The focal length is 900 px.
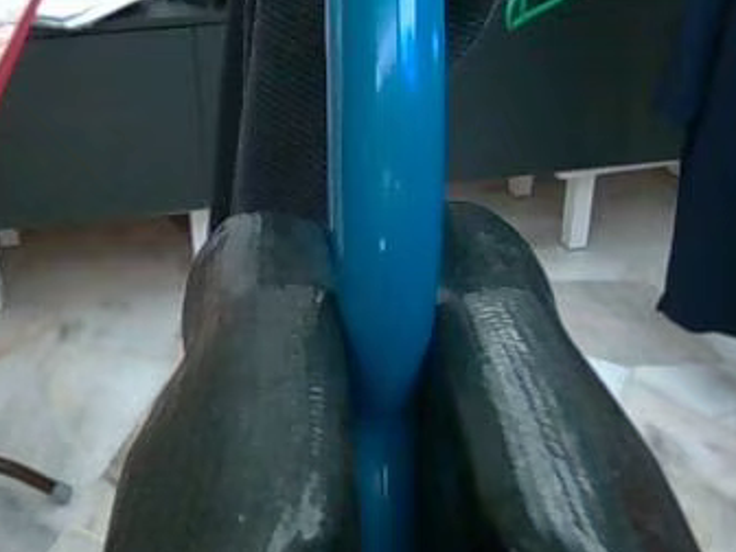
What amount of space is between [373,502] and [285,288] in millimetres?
19

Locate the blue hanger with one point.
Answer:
(384, 178)

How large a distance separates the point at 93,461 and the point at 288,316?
123.4 centimetres

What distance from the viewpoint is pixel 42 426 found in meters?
1.272

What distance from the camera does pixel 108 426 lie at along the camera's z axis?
1.277m

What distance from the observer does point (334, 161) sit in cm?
7.8

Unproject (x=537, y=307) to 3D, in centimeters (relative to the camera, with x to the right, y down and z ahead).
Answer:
(1.4, 0.3, 7.7)

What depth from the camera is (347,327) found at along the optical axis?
0.074 m

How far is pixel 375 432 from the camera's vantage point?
2.91 inches

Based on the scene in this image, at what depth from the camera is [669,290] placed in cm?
138.5

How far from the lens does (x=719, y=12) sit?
45.38 inches

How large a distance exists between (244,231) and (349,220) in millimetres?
14

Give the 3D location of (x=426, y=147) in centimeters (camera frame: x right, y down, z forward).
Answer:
(0.5, -1.1, 7.5)

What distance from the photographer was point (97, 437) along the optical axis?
1.259 meters

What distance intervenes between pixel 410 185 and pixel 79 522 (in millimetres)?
1165
